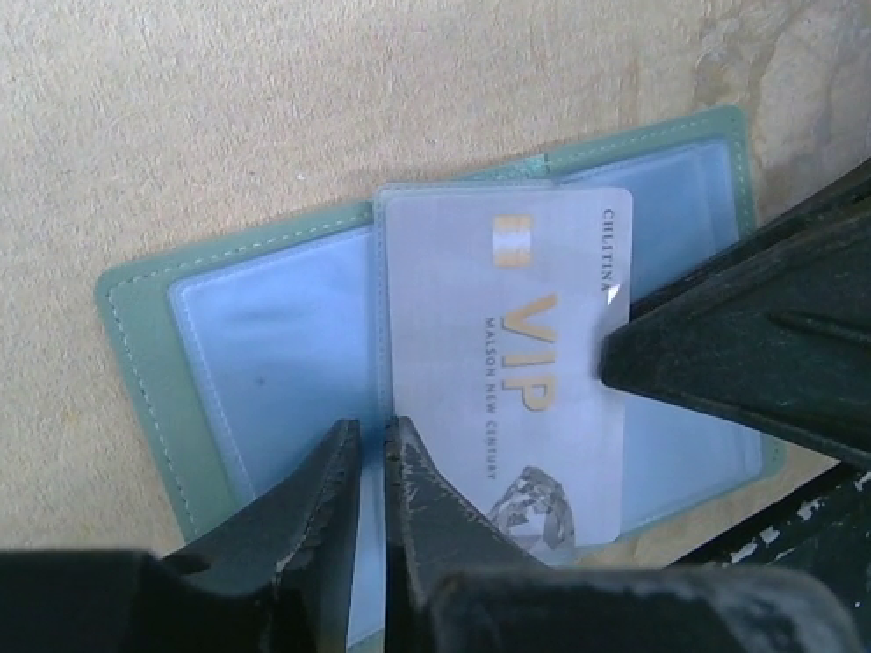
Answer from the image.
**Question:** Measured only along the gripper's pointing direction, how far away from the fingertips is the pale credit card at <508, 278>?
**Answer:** The remaining forward travel before the fingers are even with the pale credit card at <508, 278> is 0.026 m.

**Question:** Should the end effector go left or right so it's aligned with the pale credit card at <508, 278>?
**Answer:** In this image, the pale credit card at <508, 278> sits on the gripper's right.

